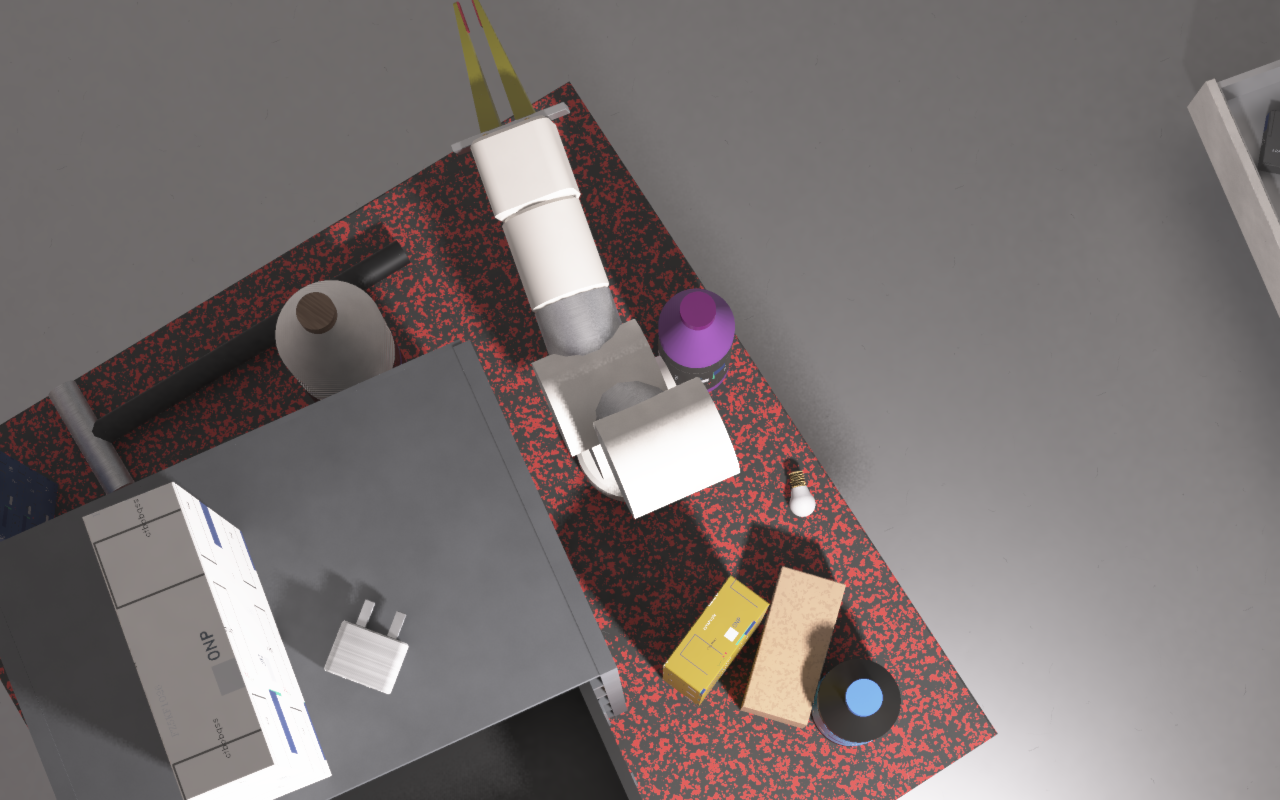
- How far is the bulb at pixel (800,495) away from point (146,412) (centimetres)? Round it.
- 59 cm
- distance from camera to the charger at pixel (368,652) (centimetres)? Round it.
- 146 cm
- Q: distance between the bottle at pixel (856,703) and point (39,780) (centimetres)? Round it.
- 129 cm
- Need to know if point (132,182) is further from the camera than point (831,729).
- Yes
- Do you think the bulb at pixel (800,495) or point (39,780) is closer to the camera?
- The bulb at pixel (800,495)
